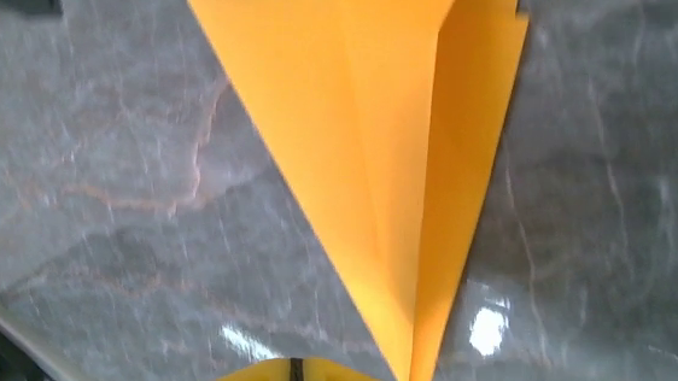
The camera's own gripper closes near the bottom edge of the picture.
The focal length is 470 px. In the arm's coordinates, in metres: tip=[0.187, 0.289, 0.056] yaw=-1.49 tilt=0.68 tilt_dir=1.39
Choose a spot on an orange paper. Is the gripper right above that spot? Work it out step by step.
Orange paper: pixel (367, 33)
Going straight down, the gripper lands at: (393, 301)
Offset right in the picture ≈ -0.010 m
Offset up in the picture ≈ 0.067 m
Picture right, in the arm's axes = (cos(yaw), sin(yaw)) = (cos(-1.49), sin(-1.49)) = (0.081, -0.997)
Picture up, in the arm's axes = (-sin(yaw), cos(yaw)) = (0.997, 0.081)
Move = offset right × picture right + offset up × picture up = -0.010 × (0.081, -0.997) + 0.067 × (0.997, 0.081) = (0.066, 0.015) m
Target = tip + move = (0.187, 0.289) + (0.066, 0.015) = (0.253, 0.304) m
Length of the move = √(0.066² + 0.015²) = 0.068 m
Lined up (within 0.02 m)? 0.068 ≥ 0.02, so no
